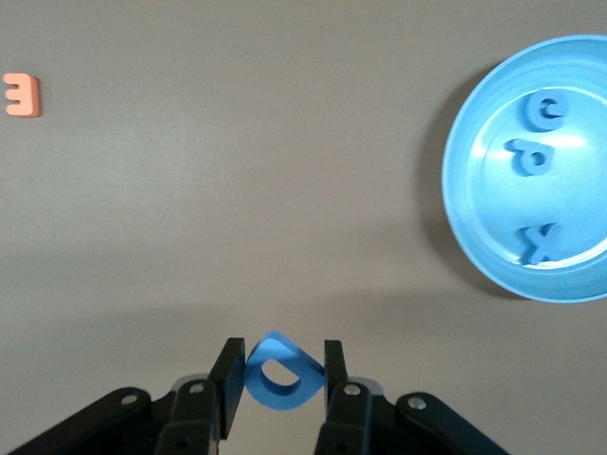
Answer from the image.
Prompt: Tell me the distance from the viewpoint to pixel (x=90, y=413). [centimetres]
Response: 10.2

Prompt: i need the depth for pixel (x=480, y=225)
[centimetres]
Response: 29.5

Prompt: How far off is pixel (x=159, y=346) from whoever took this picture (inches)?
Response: 12.3

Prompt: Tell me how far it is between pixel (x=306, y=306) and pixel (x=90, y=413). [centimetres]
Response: 21.7

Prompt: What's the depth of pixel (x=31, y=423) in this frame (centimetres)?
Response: 31.9

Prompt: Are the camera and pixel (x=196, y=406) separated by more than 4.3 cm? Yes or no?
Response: Yes.

